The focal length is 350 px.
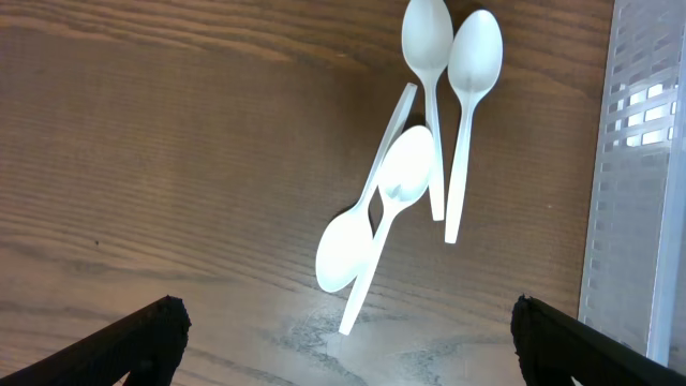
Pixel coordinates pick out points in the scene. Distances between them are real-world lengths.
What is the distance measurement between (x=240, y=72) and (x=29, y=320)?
0.932 feet

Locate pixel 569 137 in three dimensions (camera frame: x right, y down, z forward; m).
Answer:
(0.164, -0.041, 0.252)

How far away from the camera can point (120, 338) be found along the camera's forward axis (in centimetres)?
7.1

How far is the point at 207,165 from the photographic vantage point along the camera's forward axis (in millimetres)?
283

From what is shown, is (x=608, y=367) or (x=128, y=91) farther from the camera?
(x=128, y=91)

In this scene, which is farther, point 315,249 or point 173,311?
point 315,249

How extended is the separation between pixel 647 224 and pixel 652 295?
0.04 metres

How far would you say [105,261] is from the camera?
29.3 cm

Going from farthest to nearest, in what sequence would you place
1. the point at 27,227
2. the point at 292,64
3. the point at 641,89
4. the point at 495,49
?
the point at 27,227 > the point at 292,64 > the point at 495,49 > the point at 641,89

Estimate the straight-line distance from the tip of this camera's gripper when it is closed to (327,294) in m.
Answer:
0.18

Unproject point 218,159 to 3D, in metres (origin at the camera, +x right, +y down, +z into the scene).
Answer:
(-0.103, -0.028, 0.282)

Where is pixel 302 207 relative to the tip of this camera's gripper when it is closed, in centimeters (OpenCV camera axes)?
(-3.2, -2.3, 17.9)

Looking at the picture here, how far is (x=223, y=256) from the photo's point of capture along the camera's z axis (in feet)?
0.92

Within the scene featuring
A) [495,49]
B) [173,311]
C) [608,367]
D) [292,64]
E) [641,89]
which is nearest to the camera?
[608,367]

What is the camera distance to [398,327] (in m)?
0.27

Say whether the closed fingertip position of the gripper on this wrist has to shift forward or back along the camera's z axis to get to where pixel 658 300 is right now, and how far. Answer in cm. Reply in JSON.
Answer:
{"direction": "forward", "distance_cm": 7.4}

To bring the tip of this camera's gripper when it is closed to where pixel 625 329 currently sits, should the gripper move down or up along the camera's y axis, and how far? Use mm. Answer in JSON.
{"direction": "down", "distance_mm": 43}

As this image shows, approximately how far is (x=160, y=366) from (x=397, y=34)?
0.26 metres

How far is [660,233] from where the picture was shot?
0.17 metres

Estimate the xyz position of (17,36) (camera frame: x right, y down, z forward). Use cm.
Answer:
(-28.6, -13.7, 30.2)

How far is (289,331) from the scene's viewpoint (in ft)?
0.90

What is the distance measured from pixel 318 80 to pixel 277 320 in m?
0.19

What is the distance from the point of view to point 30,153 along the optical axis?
0.30m

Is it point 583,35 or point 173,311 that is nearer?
point 173,311

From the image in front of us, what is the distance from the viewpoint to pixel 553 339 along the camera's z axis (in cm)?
7.6

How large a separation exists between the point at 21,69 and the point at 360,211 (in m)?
0.32

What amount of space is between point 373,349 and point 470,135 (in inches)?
7.02
